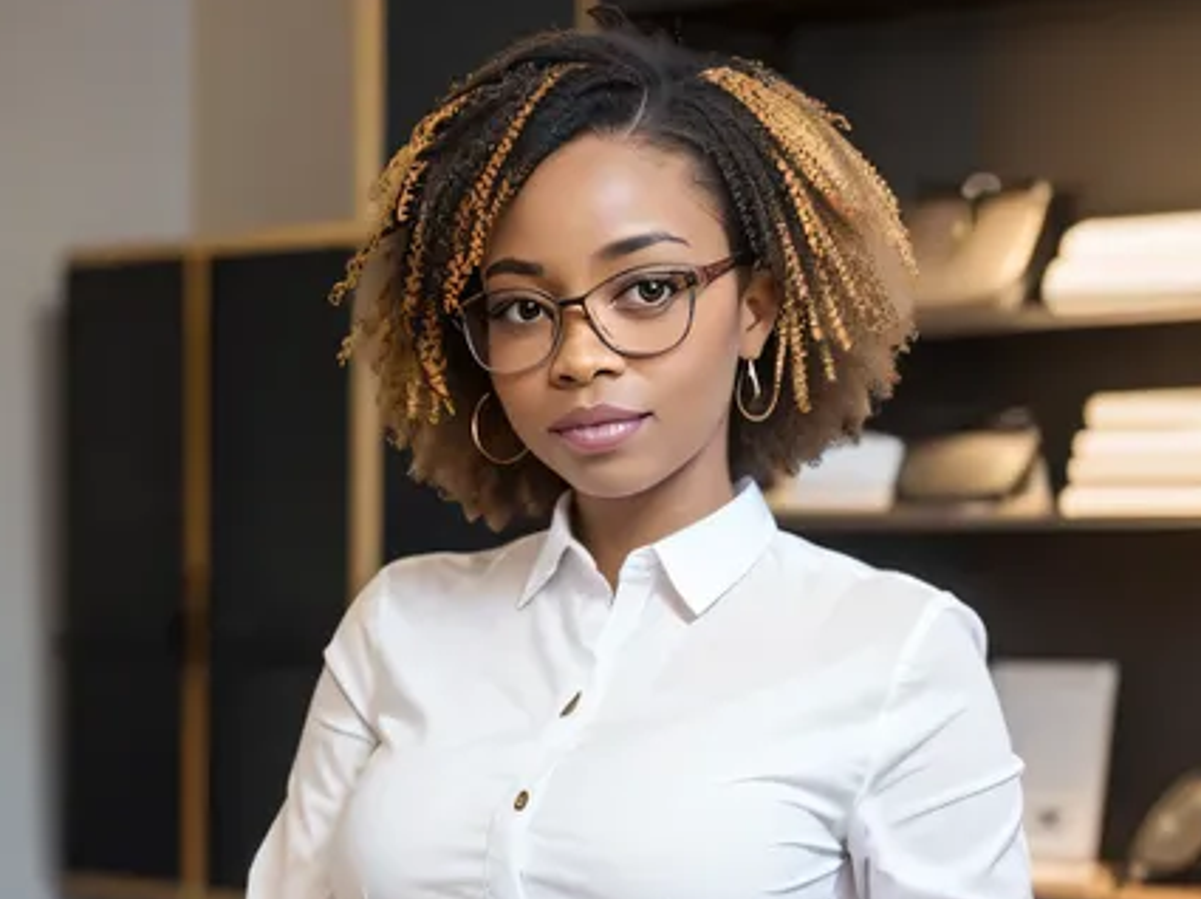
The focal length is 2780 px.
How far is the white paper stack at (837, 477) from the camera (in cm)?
372.1
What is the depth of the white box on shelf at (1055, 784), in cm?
375.6
